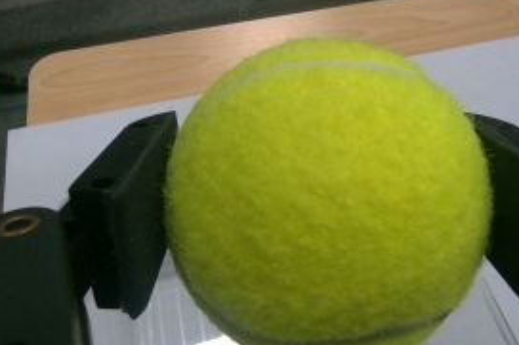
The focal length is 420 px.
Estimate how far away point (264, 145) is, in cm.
7.5
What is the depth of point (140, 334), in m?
0.215
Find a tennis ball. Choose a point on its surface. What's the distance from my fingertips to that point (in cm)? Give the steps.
Where the fingertips would meet: at (308, 159), depth ≈ 10.8 cm
Tennis ball: at (327, 187), depth ≈ 7.2 cm
Forward = object depth - fingertip depth = 7.2 - 10.8 = -3.6 cm
Right of the fingertips ≈ 0.2 cm
Down from the fingertips ≈ 0.6 cm
Straight-line distance = sqrt(forward^2 + right^2 + down^2) = sqrt((-3.6)^2 + 0.2^2 + 0.6^2) = 3.7 cm
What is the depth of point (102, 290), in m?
0.081
